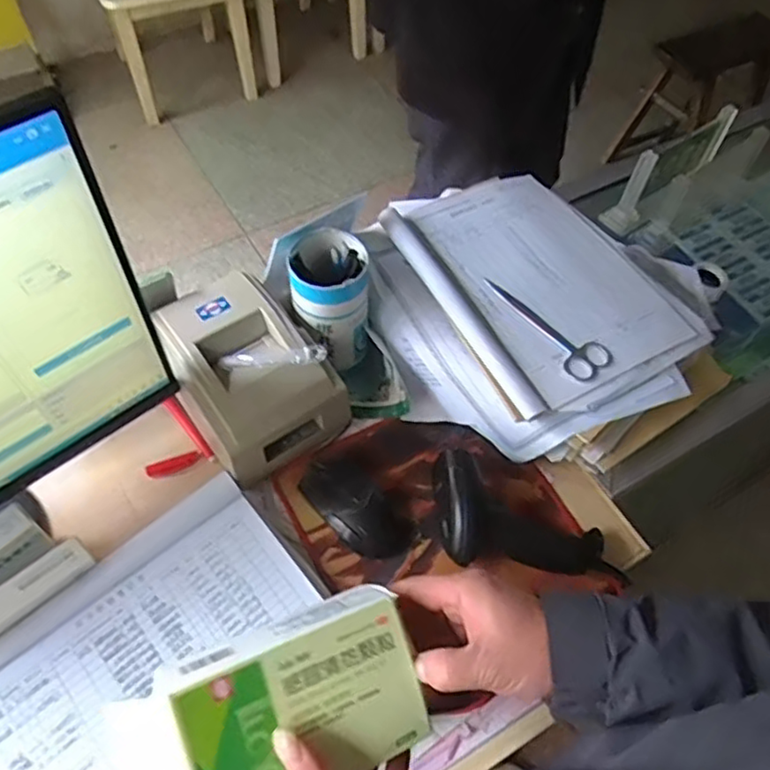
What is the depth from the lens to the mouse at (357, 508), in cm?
64.2
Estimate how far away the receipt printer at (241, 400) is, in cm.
65.8
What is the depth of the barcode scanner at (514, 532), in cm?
63.4
